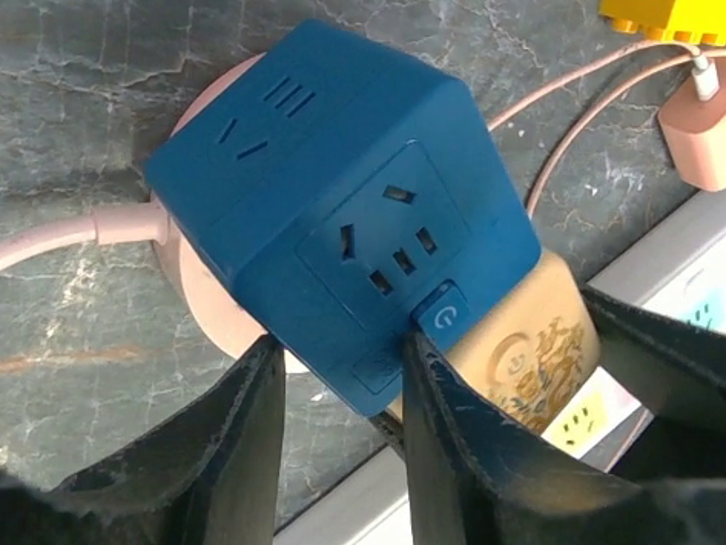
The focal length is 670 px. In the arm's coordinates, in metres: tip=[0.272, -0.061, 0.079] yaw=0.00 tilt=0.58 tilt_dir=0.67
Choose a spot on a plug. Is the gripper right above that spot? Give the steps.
Plug: at (719, 132)
Where the gripper would land: (339, 349)
Gap right in the image ≈ 0.210 m
Gap up in the image ≈ -0.002 m
Image right, in the arm's axes = (cos(yaw), sin(yaw)) = (cos(0.00), sin(0.00)) = (1.000, 0.000)
Image up, in the arm's axes = (-sin(yaw), cos(yaw)) = (0.000, 1.000)
Move = gap right * image right + gap up * image up = 0.210 * (1.000, 0.000) + (-0.002) * (0.000, 1.000) = (0.210, -0.002) m
Target = tip + move = (0.272, -0.061) + (0.210, -0.002) = (0.482, -0.063) m
Length of the move = sqrt(0.210^2 + (-0.002)^2) = 0.210 m
Lined up (within 0.02 m)? 0.210 >= 0.02, so no
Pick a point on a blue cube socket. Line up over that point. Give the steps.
Blue cube socket: at (330, 180)
Where the gripper would land: (339, 349)
Gap right in the image ≈ -0.004 m
Gap up in the image ≈ 0.044 m
Image right, in the arm's axes = (cos(yaw), sin(yaw)) = (cos(0.00), sin(0.00)) = (1.000, 0.000)
Image up, in the arm's axes = (-sin(yaw), cos(yaw)) = (0.000, 1.000)
Move = gap right * image right + gap up * image up = -0.004 * (1.000, 0.000) + 0.044 * (0.000, 1.000) = (-0.004, 0.044) m
Target = tip + move = (0.272, -0.061) + (-0.004, 0.044) = (0.268, -0.017) m
Length of the move = sqrt((-0.004)^2 + 0.044^2) = 0.044 m
Lined up before moving (within 0.02 m)? 0.044 >= 0.02, so no
